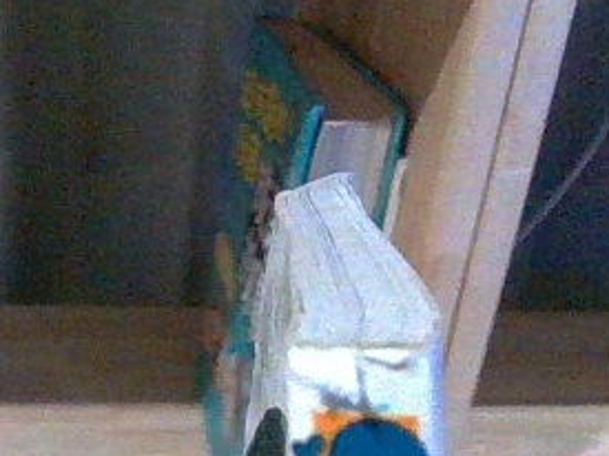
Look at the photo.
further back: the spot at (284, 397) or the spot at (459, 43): The spot at (459, 43).
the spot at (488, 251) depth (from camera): 36.3 cm.
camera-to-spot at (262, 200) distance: 44.6 cm.
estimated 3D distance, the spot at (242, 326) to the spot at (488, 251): 15.8 cm.
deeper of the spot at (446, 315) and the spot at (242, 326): The spot at (242, 326).
